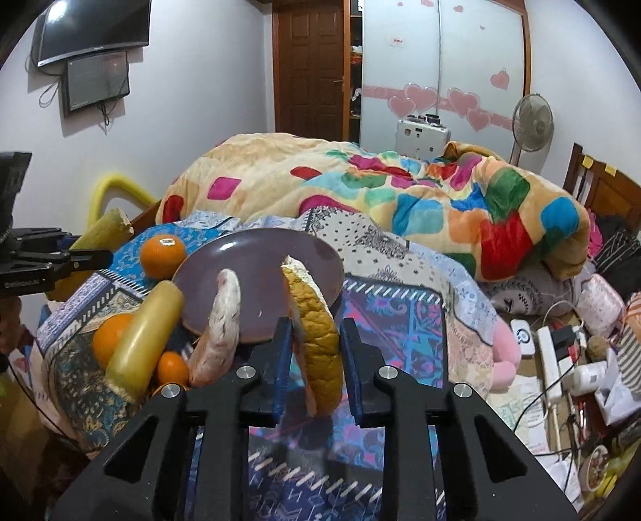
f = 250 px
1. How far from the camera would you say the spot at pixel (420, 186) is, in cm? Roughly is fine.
58
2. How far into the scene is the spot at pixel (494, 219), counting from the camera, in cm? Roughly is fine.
48
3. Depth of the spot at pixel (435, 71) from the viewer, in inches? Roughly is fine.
51
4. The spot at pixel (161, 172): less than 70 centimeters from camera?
no
